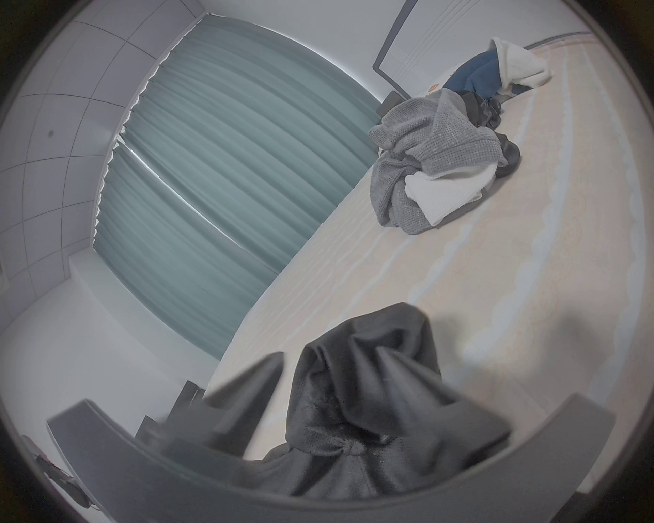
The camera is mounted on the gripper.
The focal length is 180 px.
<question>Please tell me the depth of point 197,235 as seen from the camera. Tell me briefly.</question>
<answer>Close to 139 cm.</answer>
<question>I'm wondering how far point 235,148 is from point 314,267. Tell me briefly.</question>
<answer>132 cm</answer>
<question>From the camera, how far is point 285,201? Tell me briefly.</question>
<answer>Looks like 134 cm.</answer>
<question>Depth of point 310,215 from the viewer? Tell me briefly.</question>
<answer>Estimated at 139 cm.</answer>
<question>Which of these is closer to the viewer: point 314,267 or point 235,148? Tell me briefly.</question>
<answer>Point 314,267, by the look of it.</answer>
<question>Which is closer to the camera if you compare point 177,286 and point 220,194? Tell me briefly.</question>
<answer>It looks like point 220,194 is nearer.</answer>
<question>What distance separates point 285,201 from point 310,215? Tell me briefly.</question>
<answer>They're about 22 cm apart.</answer>
